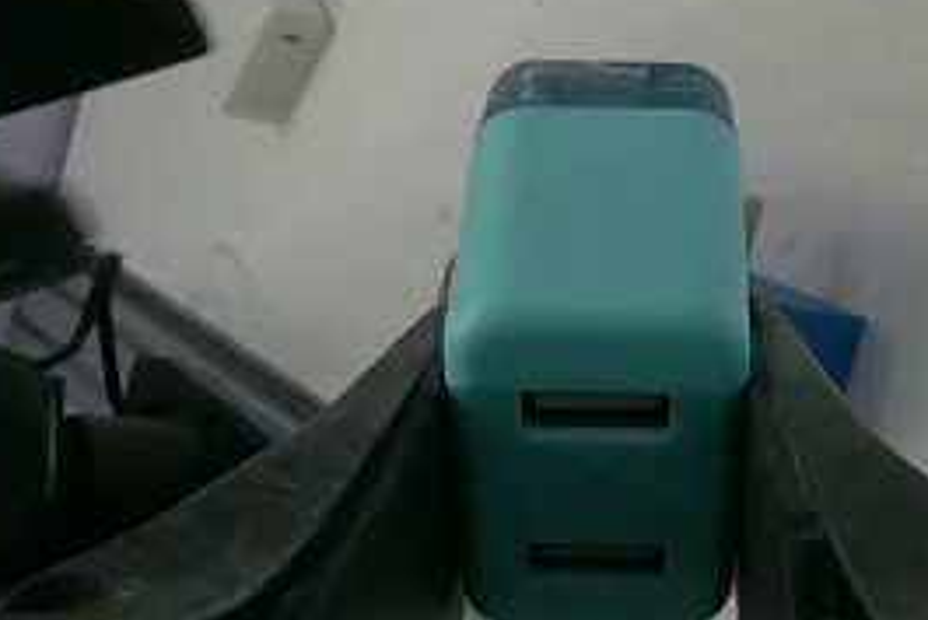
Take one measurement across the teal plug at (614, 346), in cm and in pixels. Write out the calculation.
Physical size ≈ 2.5 cm
Endpoints: (446, 346), (747, 346)
Size in pixels = 747 - 446 = 301 px
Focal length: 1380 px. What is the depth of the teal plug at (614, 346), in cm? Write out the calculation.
Depth = focal length × physical size / size in pixels = 1380 × 2.5 / 301 = 11.5 cm
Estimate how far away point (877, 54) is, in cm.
35.6
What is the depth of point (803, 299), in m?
0.345
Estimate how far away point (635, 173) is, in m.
0.130
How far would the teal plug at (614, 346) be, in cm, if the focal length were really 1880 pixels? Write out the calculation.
Depth = focal length × physical size / size in pixels = 1880 × 2.5 / 301 = 15.6 cm
